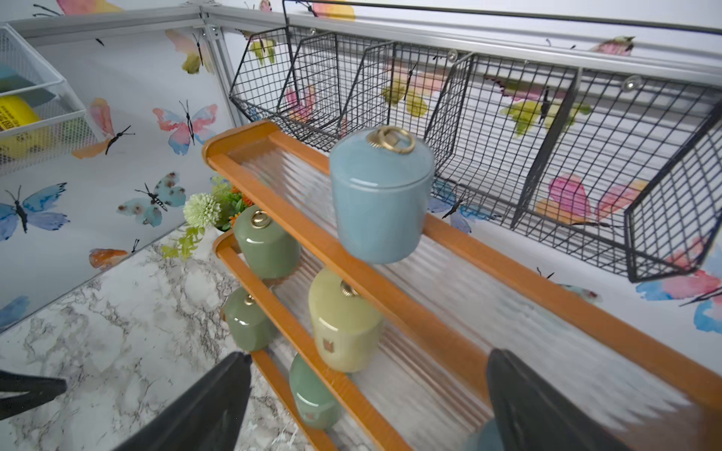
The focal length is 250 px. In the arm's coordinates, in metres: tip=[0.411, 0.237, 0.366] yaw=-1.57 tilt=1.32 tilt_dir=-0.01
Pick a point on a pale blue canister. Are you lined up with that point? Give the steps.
Pale blue canister: pixel (382, 162)
Going straight down, the gripper lands at: (368, 418)
Gap right in the picture ≈ 0.006 m
Gap up in the picture ≈ 0.108 m
Picture right, in the arm's axes = (cos(yaw), sin(yaw)) = (cos(-1.57), sin(-1.57)) = (0.001, -1.000)
Picture up, in the arm's axes = (-sin(yaw), cos(yaw)) = (1.000, 0.001)
Move = gap right × picture right + gap up × picture up = 0.006 × (0.001, -1.000) + 0.108 × (1.000, 0.001) = (0.108, -0.006) m
New position = tip + move = (0.411, 0.237) + (0.108, -0.006) = (0.519, 0.231) m
Distance to move = √(0.108² + (-0.006)²) = 0.108 m
Lined up (within 0.02 m)? 0.108 ≥ 0.02, so no
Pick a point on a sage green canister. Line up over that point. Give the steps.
Sage green canister: pixel (269, 246)
Going straight down, the gripper lands at: (368, 418)
Gap right in the picture ≈ -0.117 m
Gap up in the picture ≈ 0.178 m
Picture right, in the arm's axes = (cos(yaw), sin(yaw)) = (cos(-1.57), sin(-1.57)) = (0.001, -1.000)
Picture up, in the arm's axes = (-sin(yaw), cos(yaw)) = (1.000, 0.001)
Move = gap right × picture right + gap up × picture up = -0.117 × (0.001, -1.000) + 0.178 × (1.000, 0.001) = (0.178, 0.117) m
New position = tip + move = (0.411, 0.237) + (0.178, 0.117) = (0.589, 0.354) m
Distance to move = √(0.178² + 0.117²) = 0.213 m
Lined up to begin with (within 0.02 m)? 0.213 ≥ 0.02, so no
